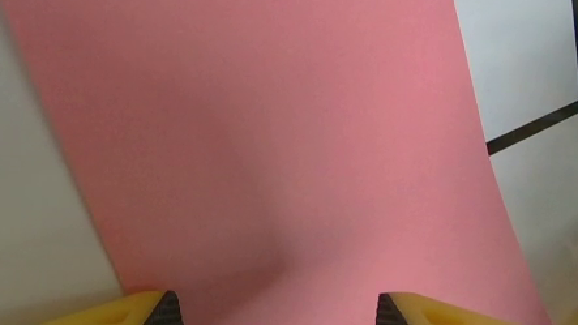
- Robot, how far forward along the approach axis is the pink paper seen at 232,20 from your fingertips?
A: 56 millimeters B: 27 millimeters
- B
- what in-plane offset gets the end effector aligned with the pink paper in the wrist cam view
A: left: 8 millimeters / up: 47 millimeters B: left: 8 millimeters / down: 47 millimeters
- A
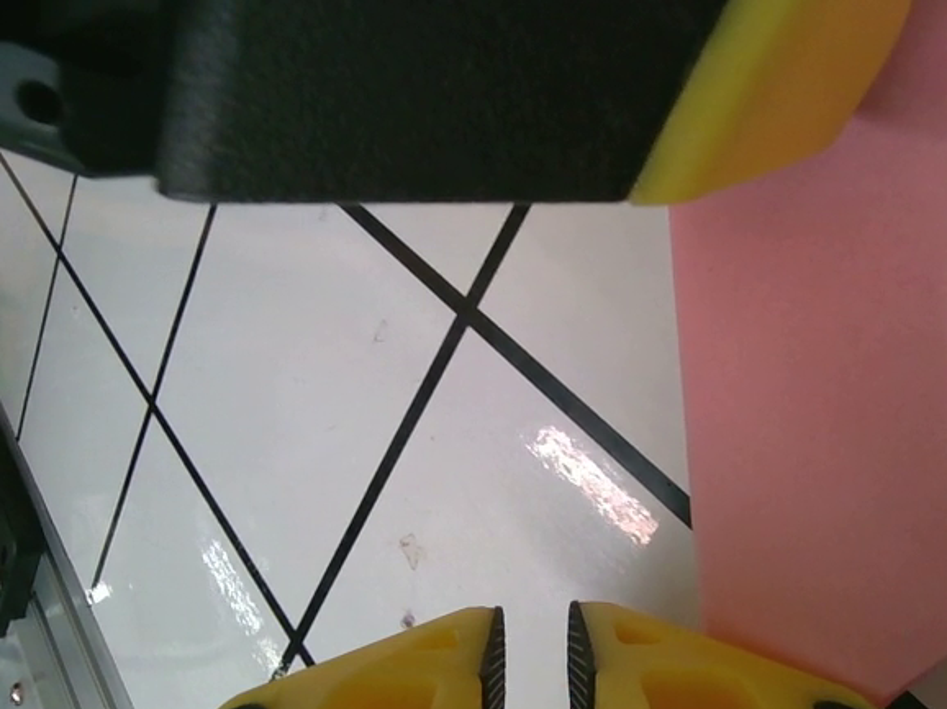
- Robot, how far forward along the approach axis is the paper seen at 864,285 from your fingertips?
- 15 millimeters
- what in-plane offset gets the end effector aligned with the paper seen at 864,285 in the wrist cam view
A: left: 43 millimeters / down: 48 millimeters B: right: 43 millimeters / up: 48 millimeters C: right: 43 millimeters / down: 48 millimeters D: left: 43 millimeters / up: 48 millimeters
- B
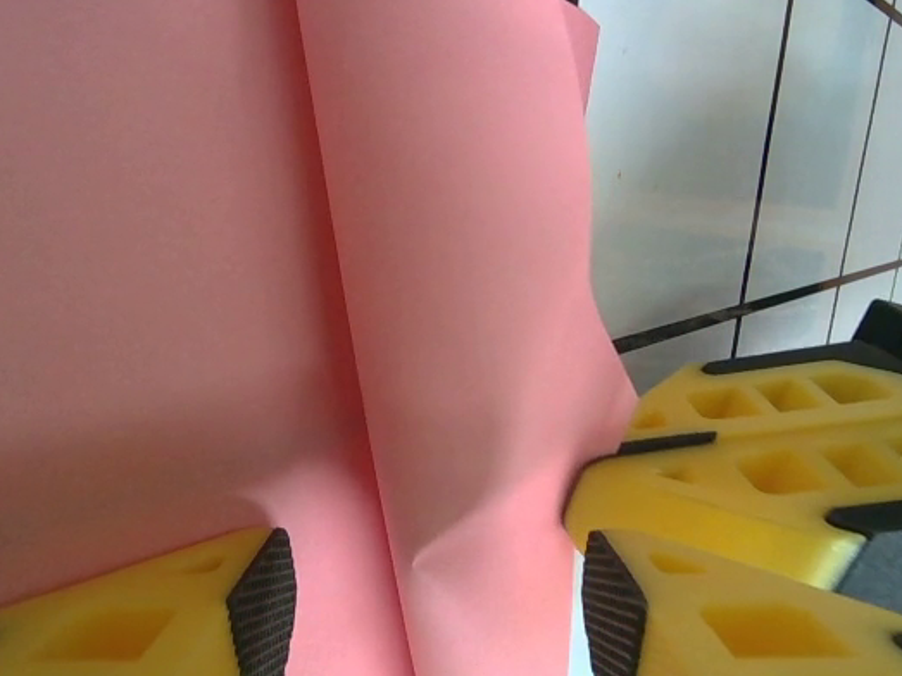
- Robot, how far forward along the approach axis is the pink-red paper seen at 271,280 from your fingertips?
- 10 millimeters
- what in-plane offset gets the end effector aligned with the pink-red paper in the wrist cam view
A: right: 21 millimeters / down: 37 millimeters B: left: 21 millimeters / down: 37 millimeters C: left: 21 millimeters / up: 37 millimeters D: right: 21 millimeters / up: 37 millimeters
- C
